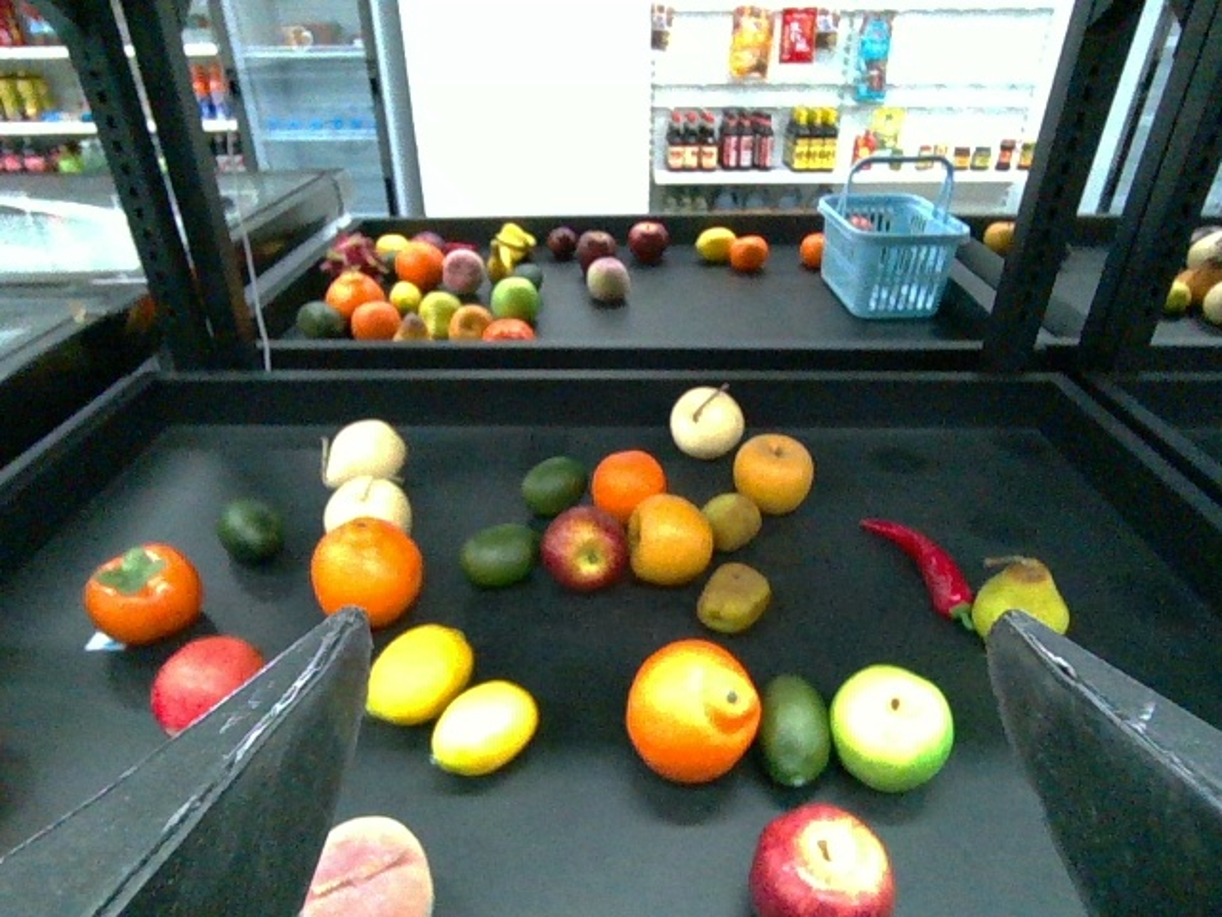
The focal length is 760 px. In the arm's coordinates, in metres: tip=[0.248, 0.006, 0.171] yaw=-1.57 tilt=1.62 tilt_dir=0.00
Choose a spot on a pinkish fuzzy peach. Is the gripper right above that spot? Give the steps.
Pinkish fuzzy peach: pixel (369, 872)
Where the gripper would land: below the image
Gap right in the image ~ -0.156 m
Gap up in the image ~ 0.196 m
Image right, in the arm's axes = (cos(yaw), sin(yaw)) = (cos(-1.57), sin(-1.57)) = (0.001, -1.000)
Image up, in the arm's axes = (-sin(yaw), cos(yaw)) = (1.000, 0.001)
Move = gap right * image right + gap up * image up = -0.156 * (0.001, -1.000) + 0.196 * (1.000, 0.001) = (0.196, 0.156) m
Target = tip + move = (0.248, 0.006) + (0.196, 0.156) = (0.444, 0.162) m
Length of the move = sqrt(0.196**2 + 0.156**2) = 0.251 m
Lined up (within 0.02 m)? 0.251 >= 0.02, so no
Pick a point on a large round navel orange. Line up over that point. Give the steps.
Large round navel orange: pixel (692, 711)
Where the gripper would land: below the image
Gap right in the image ~ 0.036 m
Gap up in the image ~ 0.297 m
Image right, in the arm's axes = (cos(yaw), sin(yaw)) = (cos(-1.57), sin(-1.57)) = (0.001, -1.000)
Image up, in the arm's axes = (-sin(yaw), cos(yaw)) = (1.000, 0.001)
Move = gap right * image right + gap up * image up = 0.036 * (0.001, -1.000) + 0.297 * (1.000, 0.001) = (0.297, -0.036) m
Target = tip + move = (0.248, 0.006) + (0.297, -0.036) = (0.545, -0.030) m
Length of the move = sqrt(0.297**2 + (-0.036)**2) = 0.299 m
Lined up to begin with (within 0.02 m)? 0.299 >= 0.02, so no
